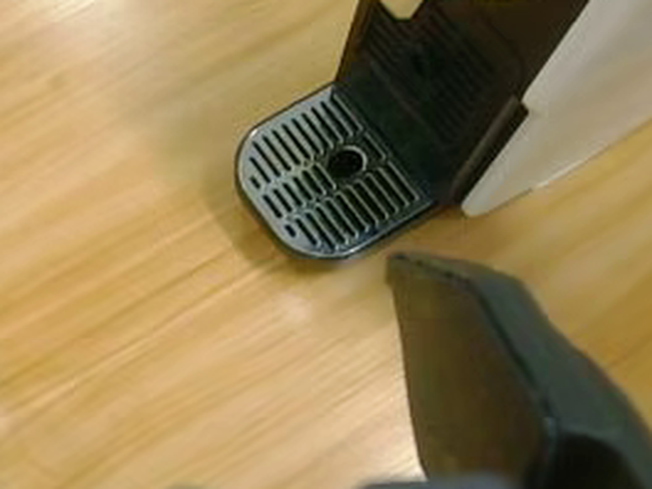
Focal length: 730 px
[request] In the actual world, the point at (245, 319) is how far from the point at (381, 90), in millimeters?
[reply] 124
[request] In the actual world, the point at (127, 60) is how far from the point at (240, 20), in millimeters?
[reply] 69
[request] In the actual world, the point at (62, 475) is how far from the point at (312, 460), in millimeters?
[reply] 116
